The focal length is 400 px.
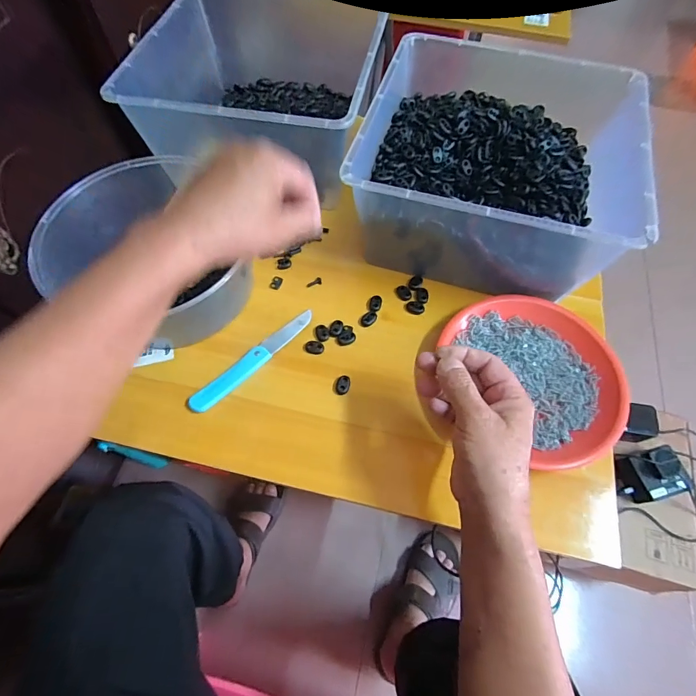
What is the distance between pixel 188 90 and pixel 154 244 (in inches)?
19.15

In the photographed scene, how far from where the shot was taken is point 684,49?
182.9cm

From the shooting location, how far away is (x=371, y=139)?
1.501ft

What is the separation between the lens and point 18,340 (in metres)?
0.243

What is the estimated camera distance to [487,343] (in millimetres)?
449

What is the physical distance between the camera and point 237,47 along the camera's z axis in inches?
32.63

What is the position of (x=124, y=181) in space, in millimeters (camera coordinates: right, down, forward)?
(-268, -200, 476)

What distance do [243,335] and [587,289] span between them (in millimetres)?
437

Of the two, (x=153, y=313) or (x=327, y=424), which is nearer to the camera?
(x=153, y=313)

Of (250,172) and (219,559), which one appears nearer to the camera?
(250,172)

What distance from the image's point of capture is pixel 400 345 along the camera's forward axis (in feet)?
1.505

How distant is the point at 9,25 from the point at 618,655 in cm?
136.6

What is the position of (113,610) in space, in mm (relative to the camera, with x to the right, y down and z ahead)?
(-202, 225, 341)

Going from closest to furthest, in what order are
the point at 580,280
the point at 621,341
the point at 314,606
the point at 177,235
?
the point at 177,235
the point at 580,280
the point at 314,606
the point at 621,341

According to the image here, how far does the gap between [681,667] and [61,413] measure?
1.043 m

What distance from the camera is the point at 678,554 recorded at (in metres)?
0.603

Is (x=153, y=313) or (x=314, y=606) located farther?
(x=314, y=606)

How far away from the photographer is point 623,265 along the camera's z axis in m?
1.153

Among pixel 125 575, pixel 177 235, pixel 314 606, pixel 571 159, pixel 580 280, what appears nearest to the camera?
pixel 177 235

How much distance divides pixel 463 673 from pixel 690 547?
54.7 centimetres

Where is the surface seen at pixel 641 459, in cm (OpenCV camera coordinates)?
(45.4, 17.3, 61.3)

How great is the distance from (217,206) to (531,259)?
0.344m

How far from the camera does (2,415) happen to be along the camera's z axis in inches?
9.11
